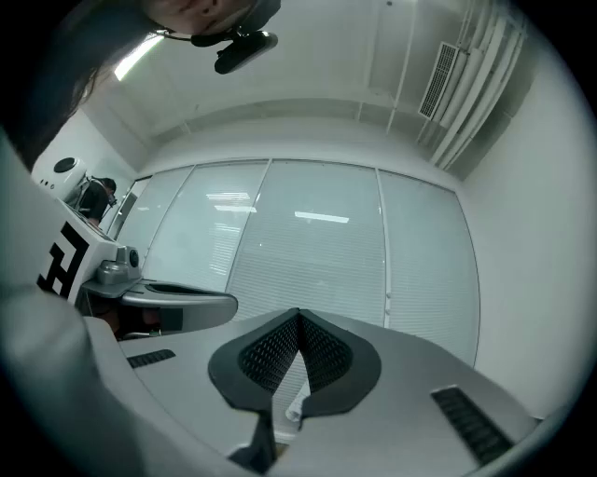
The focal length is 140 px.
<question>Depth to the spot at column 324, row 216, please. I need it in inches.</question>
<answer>40.0 in</answer>
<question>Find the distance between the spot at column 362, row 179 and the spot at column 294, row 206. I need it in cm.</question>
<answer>67.5 cm</answer>
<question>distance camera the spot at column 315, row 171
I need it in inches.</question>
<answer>47.3 in</answer>
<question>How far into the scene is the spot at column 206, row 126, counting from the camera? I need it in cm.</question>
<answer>181.0 cm</answer>
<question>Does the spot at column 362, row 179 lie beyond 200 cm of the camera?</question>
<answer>No</answer>
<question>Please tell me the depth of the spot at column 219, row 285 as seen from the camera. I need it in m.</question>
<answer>0.851 m</answer>
